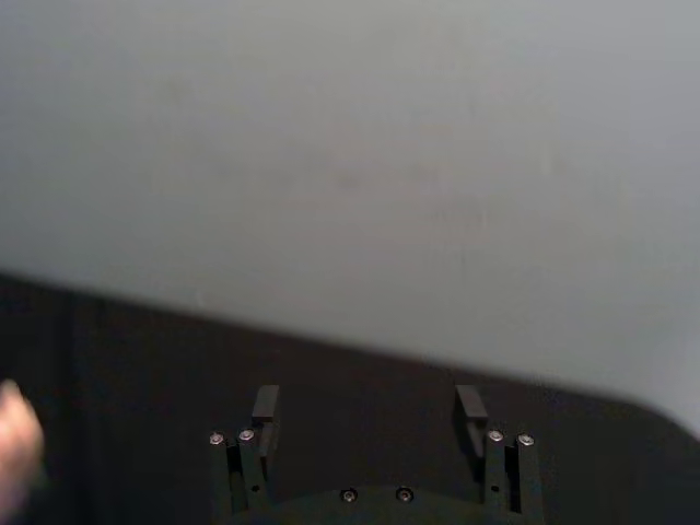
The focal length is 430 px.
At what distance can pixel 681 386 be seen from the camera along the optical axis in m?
0.41

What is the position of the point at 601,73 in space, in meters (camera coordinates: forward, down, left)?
(0.309, -0.137, -0.183)

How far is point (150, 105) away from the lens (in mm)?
372

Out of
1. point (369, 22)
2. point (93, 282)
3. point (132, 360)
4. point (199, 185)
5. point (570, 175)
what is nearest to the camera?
point (369, 22)

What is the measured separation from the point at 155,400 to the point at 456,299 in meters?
0.27

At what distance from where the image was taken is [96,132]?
0.39 m

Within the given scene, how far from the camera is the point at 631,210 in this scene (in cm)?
34.5

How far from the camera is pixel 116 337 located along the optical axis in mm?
386

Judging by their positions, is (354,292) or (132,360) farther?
(354,292)

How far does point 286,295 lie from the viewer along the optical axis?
0.43m

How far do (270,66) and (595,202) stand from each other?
0.28 metres

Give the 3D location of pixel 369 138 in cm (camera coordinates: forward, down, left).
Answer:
(35.4, -10.3, -1.8)

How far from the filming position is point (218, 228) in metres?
0.41

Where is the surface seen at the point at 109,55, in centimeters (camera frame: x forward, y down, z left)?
(35.9, -17.5, 20.0)

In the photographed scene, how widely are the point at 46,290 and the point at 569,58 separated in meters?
0.52

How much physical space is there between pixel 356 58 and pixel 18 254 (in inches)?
16.39

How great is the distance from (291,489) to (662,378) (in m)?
0.36

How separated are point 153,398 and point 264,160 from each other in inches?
8.44

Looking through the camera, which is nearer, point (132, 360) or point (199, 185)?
point (132, 360)

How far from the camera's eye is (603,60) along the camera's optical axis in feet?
1.00

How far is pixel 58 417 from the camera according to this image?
30.5 cm

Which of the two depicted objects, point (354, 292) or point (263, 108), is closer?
point (263, 108)

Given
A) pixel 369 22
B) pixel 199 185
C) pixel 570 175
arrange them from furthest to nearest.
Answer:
pixel 199 185 > pixel 570 175 > pixel 369 22
